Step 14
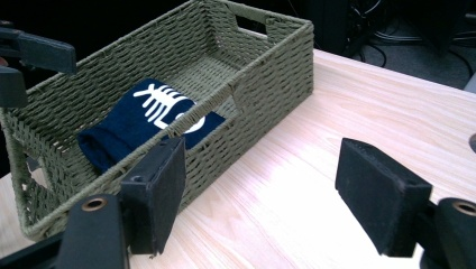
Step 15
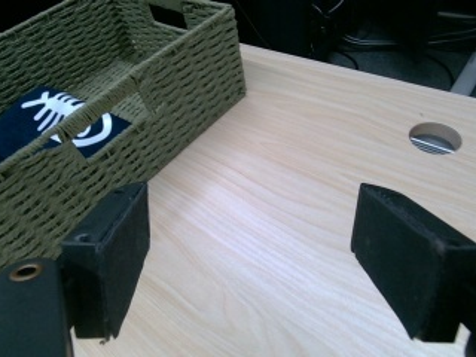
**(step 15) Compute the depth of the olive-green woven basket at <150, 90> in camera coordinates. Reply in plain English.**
The olive-green woven basket at <150, 90> sits 32.2 centimeters from the camera.

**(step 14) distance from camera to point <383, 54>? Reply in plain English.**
Point <383, 54> sits 146.6 centimeters from the camera.

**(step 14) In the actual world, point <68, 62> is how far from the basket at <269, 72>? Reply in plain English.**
The actual distance between point <68, 62> and the basket at <269, 72> is close to 21.3 centimeters.

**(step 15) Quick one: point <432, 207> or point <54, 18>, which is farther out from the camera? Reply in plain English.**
Between point <54, 18> and point <432, 207>, the one lying at greater depth is point <54, 18>.

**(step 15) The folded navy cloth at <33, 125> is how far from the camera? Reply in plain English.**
Measured from the camera, the folded navy cloth at <33, 125> is 39.2 centimeters away.

